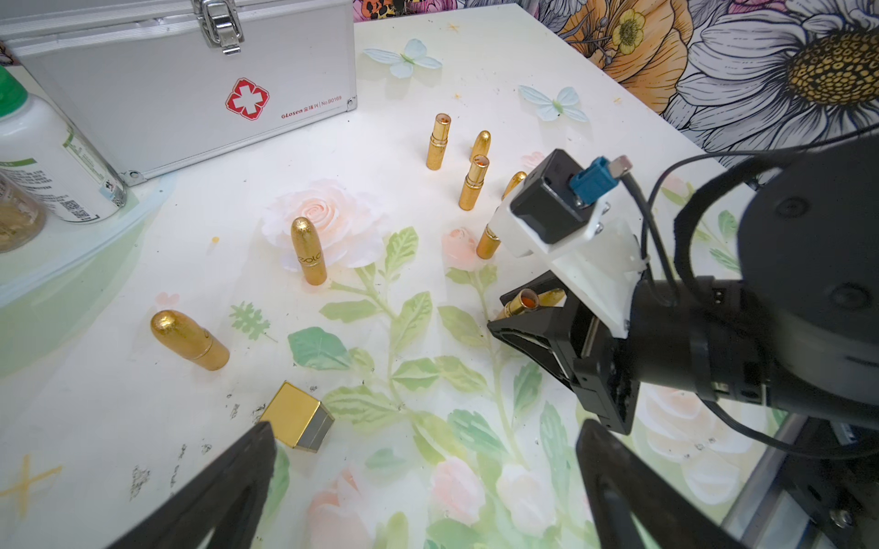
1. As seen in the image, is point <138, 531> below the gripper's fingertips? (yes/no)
yes
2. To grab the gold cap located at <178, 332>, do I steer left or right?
left
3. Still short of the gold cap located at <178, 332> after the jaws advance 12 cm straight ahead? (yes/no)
no
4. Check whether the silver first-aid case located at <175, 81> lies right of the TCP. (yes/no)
no
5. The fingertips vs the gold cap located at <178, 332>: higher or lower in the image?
lower
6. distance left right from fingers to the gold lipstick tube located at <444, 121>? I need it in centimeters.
right: 1.5
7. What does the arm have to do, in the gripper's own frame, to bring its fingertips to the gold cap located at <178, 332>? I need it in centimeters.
left: 14.6 / down: 2.6 / forward: 8.1
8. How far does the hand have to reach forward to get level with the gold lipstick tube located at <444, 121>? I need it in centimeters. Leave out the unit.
30.0
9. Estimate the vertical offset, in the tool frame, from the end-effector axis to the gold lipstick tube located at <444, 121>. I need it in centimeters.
up: 6.8
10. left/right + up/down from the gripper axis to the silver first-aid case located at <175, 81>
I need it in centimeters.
left: 21.4 / up: 10.0
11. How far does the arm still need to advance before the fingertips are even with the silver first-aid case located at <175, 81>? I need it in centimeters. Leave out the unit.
23.5
